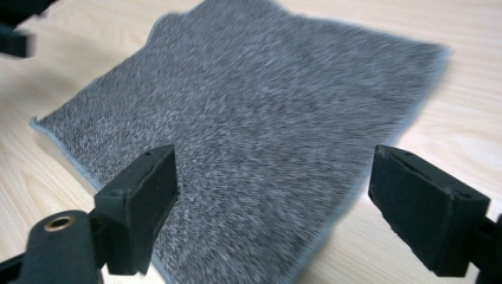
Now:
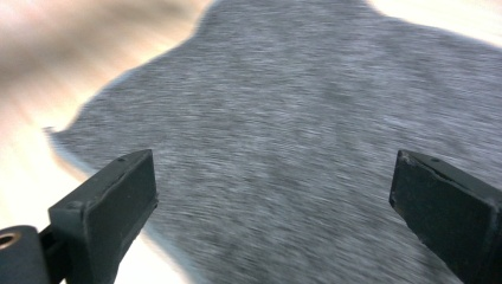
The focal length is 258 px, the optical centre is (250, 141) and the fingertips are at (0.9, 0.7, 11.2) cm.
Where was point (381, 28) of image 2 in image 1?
[281, 24]
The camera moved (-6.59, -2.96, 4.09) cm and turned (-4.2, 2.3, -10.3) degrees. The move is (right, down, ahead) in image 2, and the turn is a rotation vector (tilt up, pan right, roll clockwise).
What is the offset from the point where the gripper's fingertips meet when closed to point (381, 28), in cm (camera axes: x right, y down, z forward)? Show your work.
Same point in image 1: (281, 24)
Lens distortion: small
Corrected for the turn = (281, 24) rotated by (4.2, -2.3, 10.3) degrees = (294, 8)
Shift in x = 294 - 381 = -87 px
Pixels from centre = 294 - 250 = 44 px
Depth = (focal length × move right - pixels from centre × move ahead) / shift = (258 × (-6.59) - 44 × 4.09) / (-87) = (-1700.22 - 179.96) / (-87) = -1880.18 / (-87) = 21.6 cm
Right of the camera = (x - centre x) × depth / focal length = (381 - 250) × 21.6 / 258 = 11.0 cm
Down from the camera = (y - centre y) × depth / focal length = (28 - 141) × 21.6 / 258 = -9.5 cm
From the fingertips = (right, down, depth) - fingertips = (11.0, -9.5, 21.6) - (0.9, 0.7, 11.2) = (10.1, -10.2, 10.4) cm
If I closed now, would that point be between the fingertips? no
